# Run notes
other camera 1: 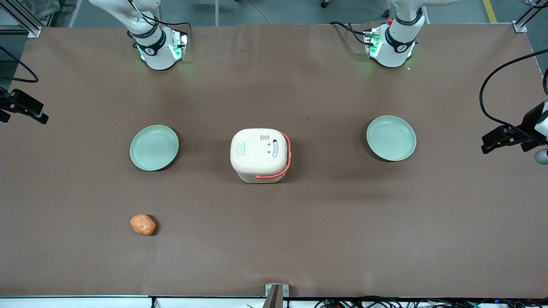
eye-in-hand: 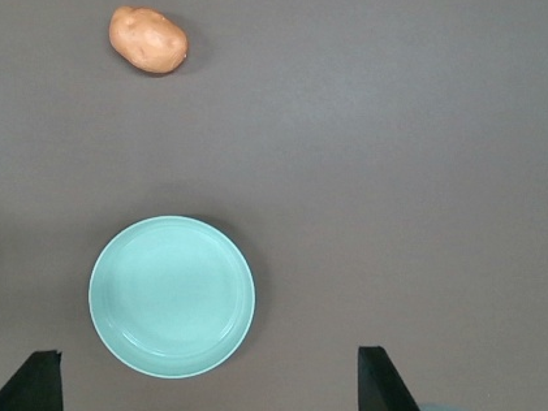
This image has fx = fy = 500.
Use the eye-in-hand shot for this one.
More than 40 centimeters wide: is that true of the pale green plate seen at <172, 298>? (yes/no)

No

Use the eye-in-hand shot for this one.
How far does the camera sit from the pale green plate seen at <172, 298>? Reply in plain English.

Measured from the camera, the pale green plate seen at <172, 298> is 61.8 centimeters away.

